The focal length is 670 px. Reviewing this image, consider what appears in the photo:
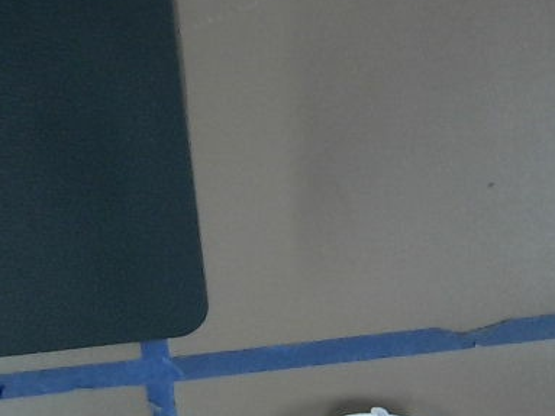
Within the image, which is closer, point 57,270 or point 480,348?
point 57,270

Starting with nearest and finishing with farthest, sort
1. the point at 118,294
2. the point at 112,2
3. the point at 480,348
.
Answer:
the point at 112,2 < the point at 118,294 < the point at 480,348

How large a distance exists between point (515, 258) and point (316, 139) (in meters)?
0.083

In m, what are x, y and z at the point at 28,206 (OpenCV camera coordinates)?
(-0.082, -0.001, 0.216)

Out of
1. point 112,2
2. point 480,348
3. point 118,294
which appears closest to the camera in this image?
point 112,2

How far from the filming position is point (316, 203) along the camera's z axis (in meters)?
0.228

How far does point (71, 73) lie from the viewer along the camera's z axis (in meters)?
0.208

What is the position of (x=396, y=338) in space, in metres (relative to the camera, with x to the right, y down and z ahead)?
(0.043, 0.047, 0.243)

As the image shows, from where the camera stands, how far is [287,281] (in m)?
0.234

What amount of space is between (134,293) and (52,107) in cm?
6.8

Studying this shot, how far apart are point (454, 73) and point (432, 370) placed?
10.6cm

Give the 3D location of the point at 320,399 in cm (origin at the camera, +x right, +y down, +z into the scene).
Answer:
(1.6, 7.1, 24.6)

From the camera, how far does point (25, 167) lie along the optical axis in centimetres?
21.3

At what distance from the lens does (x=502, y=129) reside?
22.9 cm

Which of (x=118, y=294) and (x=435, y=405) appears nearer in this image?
(x=118, y=294)

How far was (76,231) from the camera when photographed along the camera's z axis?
22.0 centimetres

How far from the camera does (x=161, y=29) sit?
0.683ft

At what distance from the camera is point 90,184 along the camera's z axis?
21.7 centimetres

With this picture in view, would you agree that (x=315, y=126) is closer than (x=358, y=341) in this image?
Yes

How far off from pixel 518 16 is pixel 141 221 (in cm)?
13.7

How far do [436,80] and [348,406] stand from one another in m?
0.120

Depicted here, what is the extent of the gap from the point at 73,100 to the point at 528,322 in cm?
17.6

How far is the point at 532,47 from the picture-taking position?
8.78 inches
